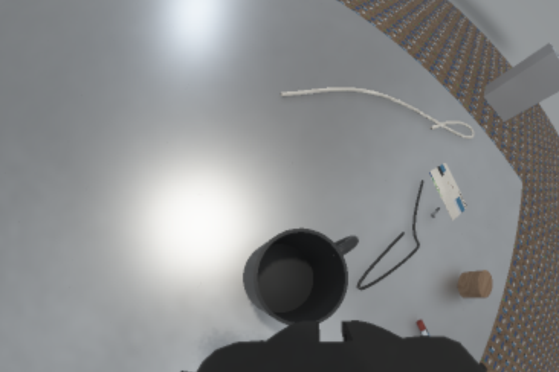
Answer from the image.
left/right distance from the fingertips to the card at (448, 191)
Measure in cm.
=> Right: 21.0 cm.
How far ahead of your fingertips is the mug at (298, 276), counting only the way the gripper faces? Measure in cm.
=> 13.8 cm.
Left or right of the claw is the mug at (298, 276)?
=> Left.
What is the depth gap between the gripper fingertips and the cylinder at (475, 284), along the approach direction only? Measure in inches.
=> 7.3 in.
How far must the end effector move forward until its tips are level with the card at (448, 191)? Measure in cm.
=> 26.8 cm.
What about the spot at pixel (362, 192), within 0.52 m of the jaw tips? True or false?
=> True.
